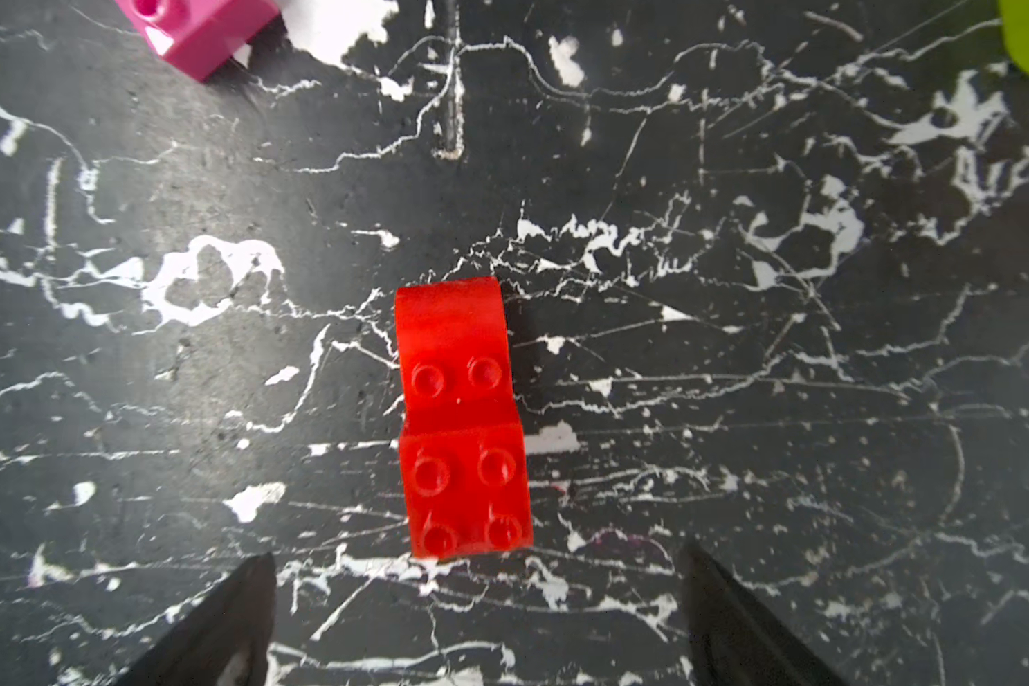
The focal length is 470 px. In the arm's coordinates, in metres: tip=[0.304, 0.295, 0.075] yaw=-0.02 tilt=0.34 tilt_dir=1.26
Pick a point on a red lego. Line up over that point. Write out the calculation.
Red lego: pixel (460, 445)
Going straight down, the gripper lands at: (474, 508)
Offset right in the picture ~ -0.003 m
Offset up in the picture ~ 0.016 m
Picture right, in the arm's axes = (cos(yaw), sin(yaw)) = (cos(-0.02), sin(-0.02)) = (1.000, -0.020)
Picture up, in the arm's axes = (-sin(yaw), cos(yaw)) = (0.020, 1.000)
Move = offset right * picture right + offset up * picture up = -0.003 * (1.000, -0.020) + 0.016 * (0.020, 1.000) = (-0.003, 0.016) m
New position = tip + move = (0.304, 0.295) + (-0.003, 0.016) = (0.301, 0.311) m
Distance to move = sqrt((-0.003)**2 + 0.016**2) = 0.016 m
Lined up before the move (within 0.02 m)? 0.016 < 0.02, so yes
